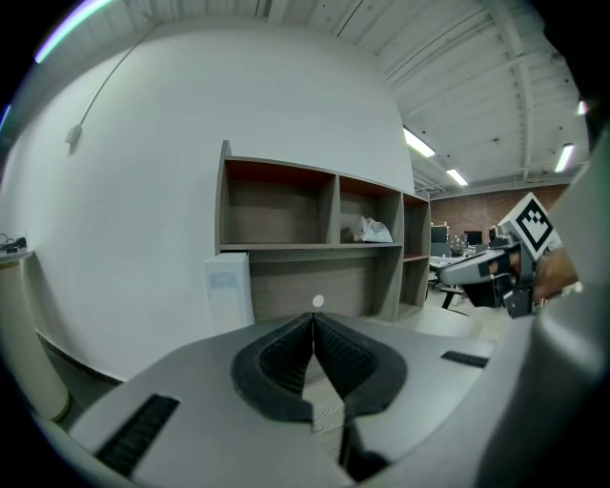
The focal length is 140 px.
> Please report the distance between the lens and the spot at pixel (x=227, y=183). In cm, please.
35.0
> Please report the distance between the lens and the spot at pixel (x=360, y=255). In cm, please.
58.5
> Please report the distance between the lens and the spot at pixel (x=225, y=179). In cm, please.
32.4
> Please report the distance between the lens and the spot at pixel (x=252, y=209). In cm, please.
44.0
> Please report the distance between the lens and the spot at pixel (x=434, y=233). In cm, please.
213.0
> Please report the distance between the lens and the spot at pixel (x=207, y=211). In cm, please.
39.7
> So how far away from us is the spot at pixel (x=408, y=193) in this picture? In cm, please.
51.8
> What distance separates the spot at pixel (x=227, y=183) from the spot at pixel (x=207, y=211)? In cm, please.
12.4
